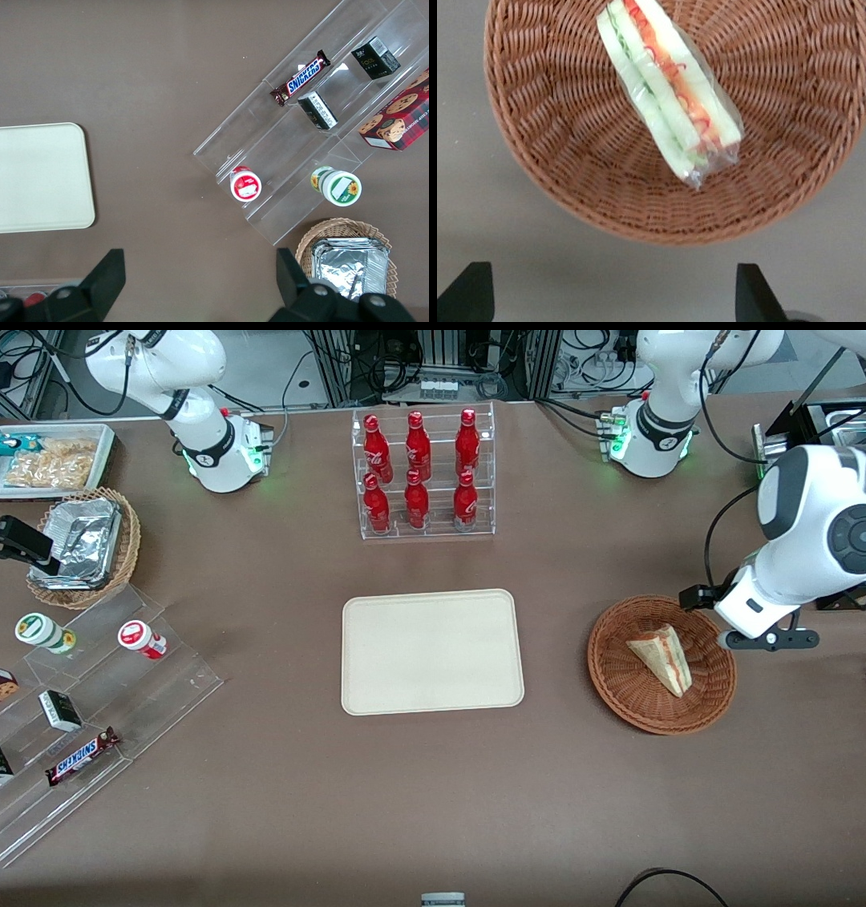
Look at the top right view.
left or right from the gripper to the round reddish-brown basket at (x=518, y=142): left
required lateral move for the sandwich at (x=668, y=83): right
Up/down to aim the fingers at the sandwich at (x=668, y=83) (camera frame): up
